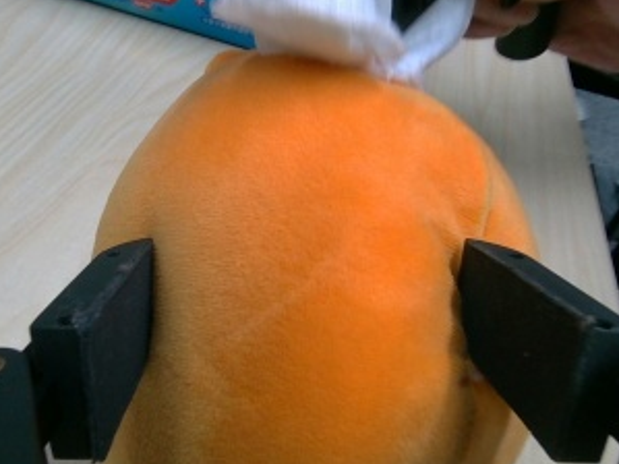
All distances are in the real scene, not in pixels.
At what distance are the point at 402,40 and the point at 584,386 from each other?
91 millimetres

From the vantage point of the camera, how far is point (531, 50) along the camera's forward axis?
0.718ft

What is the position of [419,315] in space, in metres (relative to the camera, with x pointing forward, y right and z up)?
(0.087, 0.021, -0.016)

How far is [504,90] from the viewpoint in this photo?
32.0cm

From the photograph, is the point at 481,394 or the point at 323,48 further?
the point at 323,48

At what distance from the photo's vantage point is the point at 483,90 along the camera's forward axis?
12.42 inches

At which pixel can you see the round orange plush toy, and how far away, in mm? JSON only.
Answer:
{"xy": [315, 259], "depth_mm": 84}

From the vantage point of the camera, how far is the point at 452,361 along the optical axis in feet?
0.29

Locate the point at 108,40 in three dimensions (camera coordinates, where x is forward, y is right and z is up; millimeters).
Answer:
(275, -127, 121)

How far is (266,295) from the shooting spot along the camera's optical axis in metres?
0.08

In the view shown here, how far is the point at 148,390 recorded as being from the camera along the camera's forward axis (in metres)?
0.08

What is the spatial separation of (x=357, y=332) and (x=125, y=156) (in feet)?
0.58

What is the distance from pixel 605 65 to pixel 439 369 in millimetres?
210

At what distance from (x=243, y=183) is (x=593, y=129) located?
1712 mm

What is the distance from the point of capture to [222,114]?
9.6 centimetres

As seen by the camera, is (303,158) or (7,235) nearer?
(303,158)

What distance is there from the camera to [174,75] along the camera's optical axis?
0.866ft
